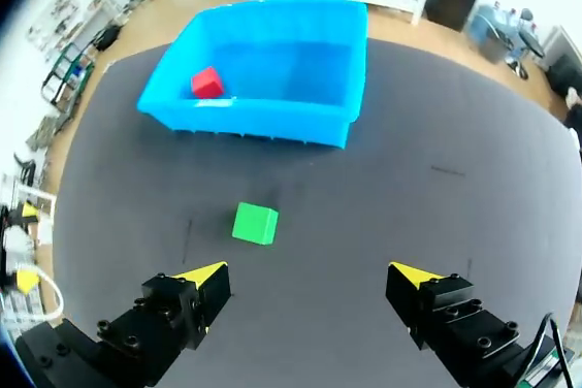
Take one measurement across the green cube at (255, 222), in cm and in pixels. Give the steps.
Real size ~ 3.1 cm
Opposite edges: (251, 241), (260, 205)
Size in the image = sqrt((260 - 251)**2 + (241 - 205)**2) = 37 px
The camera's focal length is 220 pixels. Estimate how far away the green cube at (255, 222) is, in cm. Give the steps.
Depth = focal length * real size / size in the image = 220 * 3.1 / 37 = 18.4 cm
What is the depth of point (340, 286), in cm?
18.6
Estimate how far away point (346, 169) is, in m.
0.209
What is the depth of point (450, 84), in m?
0.223
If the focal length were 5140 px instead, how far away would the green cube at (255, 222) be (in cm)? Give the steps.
Depth = focal length * real size / size in the image = 5140 * 3.1 / 37 = 430.6 cm
